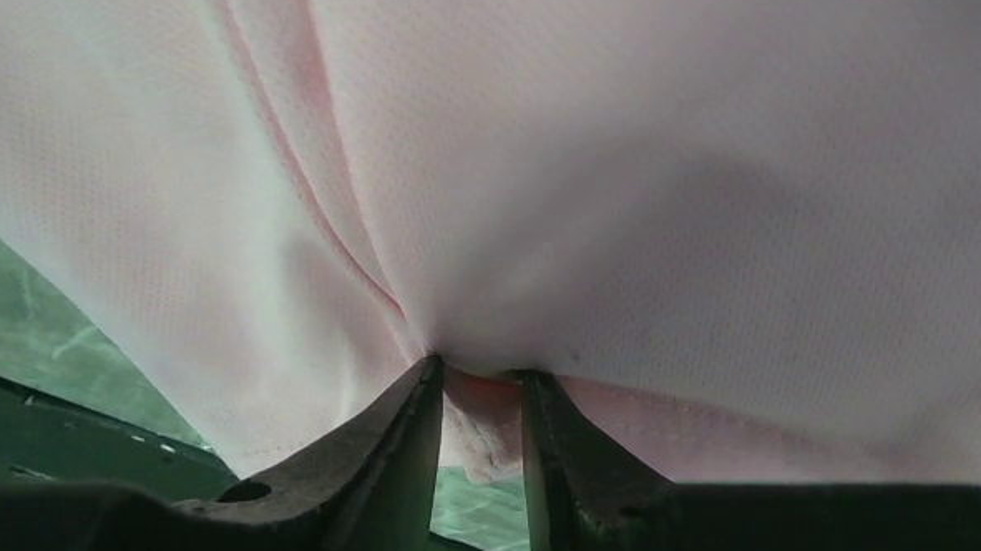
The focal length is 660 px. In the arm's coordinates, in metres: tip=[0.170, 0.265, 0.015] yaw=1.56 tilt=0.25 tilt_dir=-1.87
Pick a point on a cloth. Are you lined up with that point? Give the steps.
Cloth: at (679, 153)
Where the gripper would land: (482, 366)
Error right in the picture: about 0.033 m
Error up in the picture: about 0.057 m
Picture right, in the arm's axes = (cos(yaw), sin(yaw)) = (cos(1.56), sin(1.56)) = (0.011, 1.000)
Picture up, in the arm's axes = (-sin(yaw), cos(yaw)) = (-1.000, 0.011)
Move = error right * picture right + error up * picture up = 0.033 * (0.011, 1.000) + 0.057 * (-1.000, 0.011) = (-0.057, 0.034) m
New position = tip + move = (0.170, 0.265) + (-0.057, 0.034) = (0.113, 0.299) m
Length of the move = sqrt((-0.057)^2 + 0.034^2) = 0.066 m
Lined up (within 0.02 m)? 0.066 >= 0.02, so no
